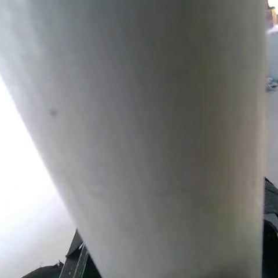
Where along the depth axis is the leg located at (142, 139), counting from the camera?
49 millimetres
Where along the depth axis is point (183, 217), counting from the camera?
57 millimetres
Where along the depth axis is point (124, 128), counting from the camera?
48 millimetres
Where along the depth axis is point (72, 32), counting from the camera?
43 millimetres
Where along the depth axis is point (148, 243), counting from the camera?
61 millimetres
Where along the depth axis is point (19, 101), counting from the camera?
56 millimetres
